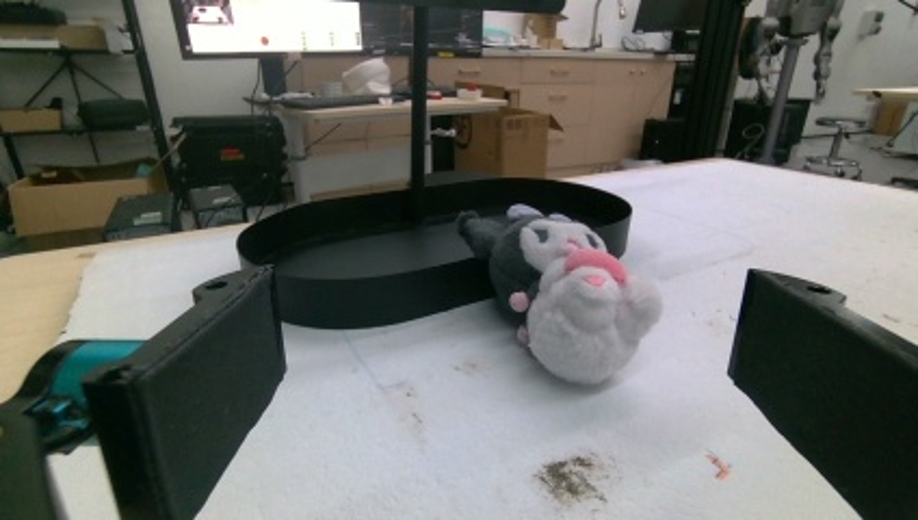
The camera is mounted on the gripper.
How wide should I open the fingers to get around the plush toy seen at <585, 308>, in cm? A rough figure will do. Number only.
7
